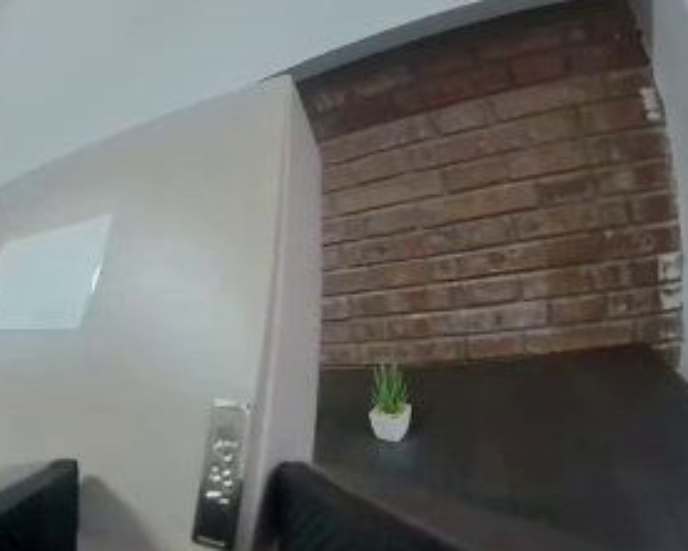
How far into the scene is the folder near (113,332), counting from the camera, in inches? 4.0 in from the camera.
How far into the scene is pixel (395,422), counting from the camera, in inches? 23.9 in from the camera.
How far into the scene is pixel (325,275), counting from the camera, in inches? 36.2 in from the camera.
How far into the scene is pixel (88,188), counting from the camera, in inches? 5.0 in from the camera.
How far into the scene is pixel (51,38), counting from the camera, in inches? 31.4 in from the camera.
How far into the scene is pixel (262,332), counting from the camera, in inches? 4.0 in from the camera.
